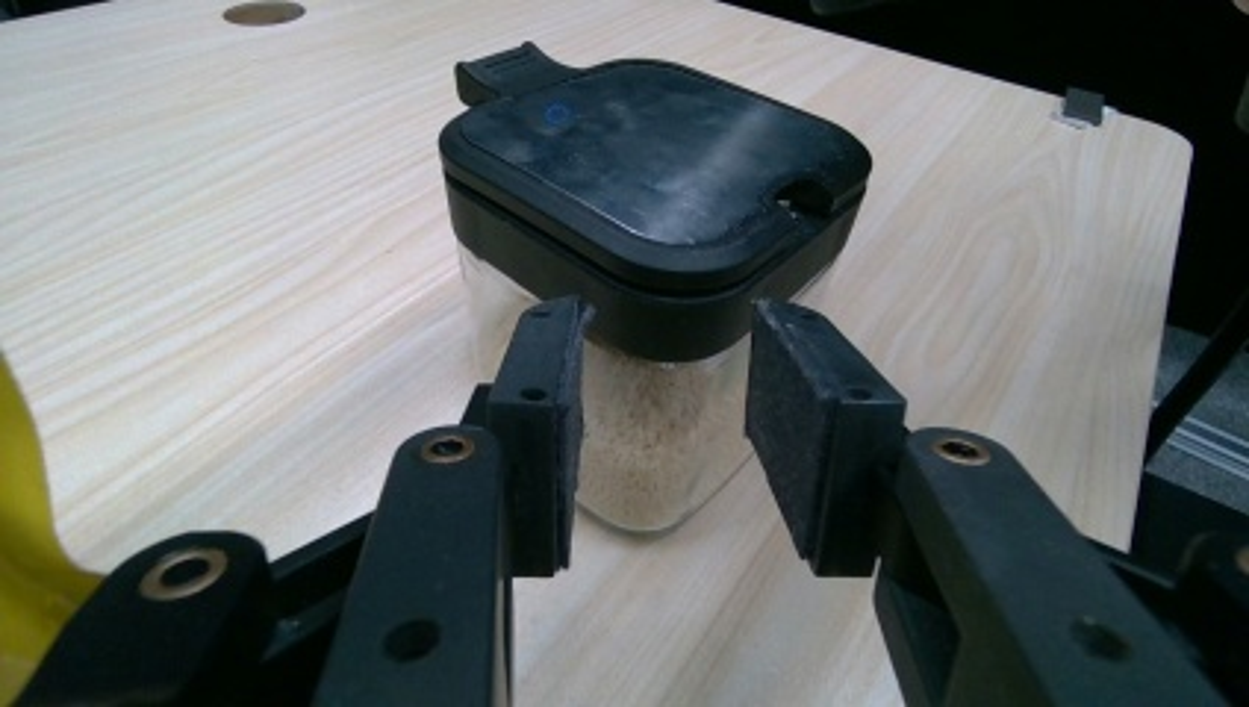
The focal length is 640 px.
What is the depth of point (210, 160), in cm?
28.1
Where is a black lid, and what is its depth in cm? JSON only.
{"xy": [670, 178], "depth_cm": 12.1}
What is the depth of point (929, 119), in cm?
36.1
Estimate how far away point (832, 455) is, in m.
0.076
